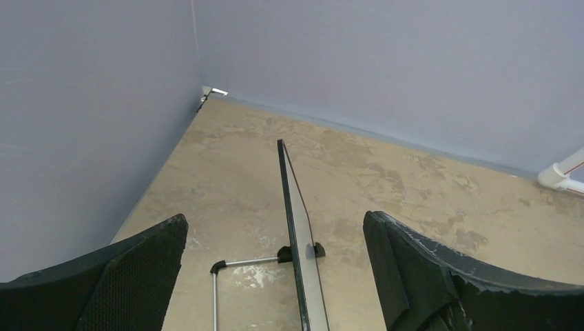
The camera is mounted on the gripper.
> When you look at this picture and think about how far things are from the camera, which would you say is nearer, pixel 88,247 or pixel 36,101? Tell me briefly.
Pixel 36,101, it seems.
> Can you tell if pixel 511,22 is closer to the camera than pixel 207,111?
Yes
> Is pixel 46,57 less than 20 cm out from the lens?
No
> How far from pixel 207,111 is pixel 511,22 in centimeters? Tell me briefly.
Around 56.8 cm, point to point.
> Could you estimate how far pixel 25,243 is from the camera in centimeters? Tell me briefly.
32.3 cm or so.
> How far back from the lens is pixel 443,85 in centimeters? Tell me briefly.
Around 56.3 cm.
